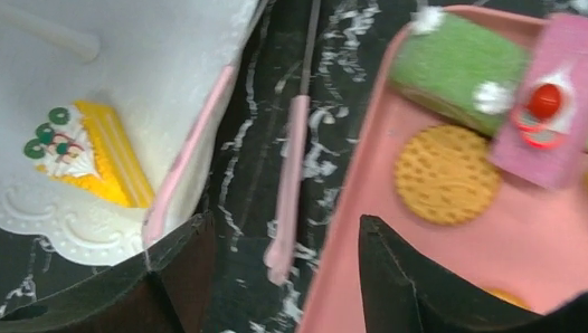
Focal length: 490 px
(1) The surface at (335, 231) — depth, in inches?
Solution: 9.5 inches
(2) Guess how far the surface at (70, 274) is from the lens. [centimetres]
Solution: 31.0 centimetres
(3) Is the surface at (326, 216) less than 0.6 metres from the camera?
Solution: Yes
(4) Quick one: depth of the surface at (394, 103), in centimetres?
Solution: 24.2 centimetres
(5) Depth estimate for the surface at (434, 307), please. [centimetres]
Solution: 7.4 centimetres
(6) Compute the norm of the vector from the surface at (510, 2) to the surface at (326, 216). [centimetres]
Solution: 14.0 centimetres
